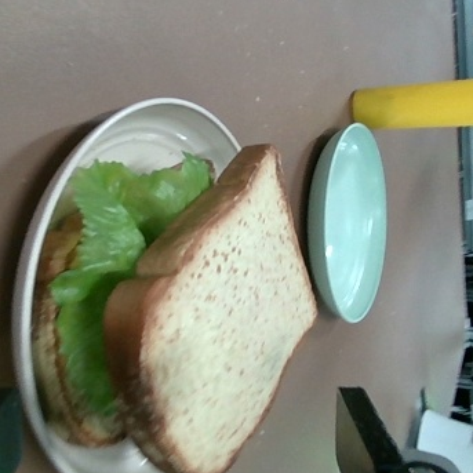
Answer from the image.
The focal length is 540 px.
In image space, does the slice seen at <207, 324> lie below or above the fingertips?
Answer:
Above
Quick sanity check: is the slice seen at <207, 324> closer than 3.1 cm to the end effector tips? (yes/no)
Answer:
No
